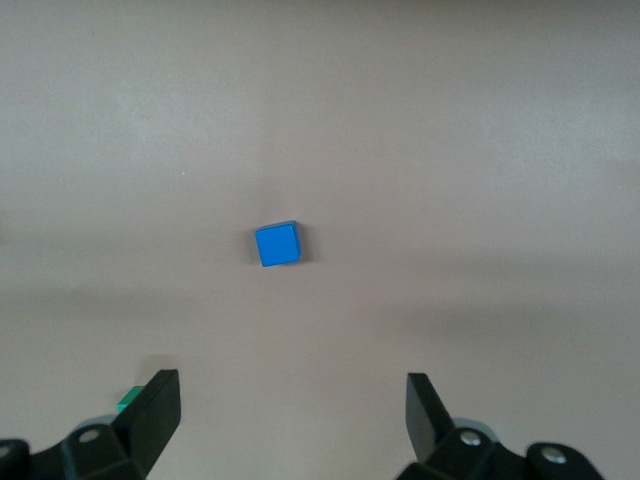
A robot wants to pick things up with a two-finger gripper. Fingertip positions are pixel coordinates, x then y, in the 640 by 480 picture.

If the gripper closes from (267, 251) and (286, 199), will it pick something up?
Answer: No

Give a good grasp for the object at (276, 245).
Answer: [[255, 246], [306, 236]]

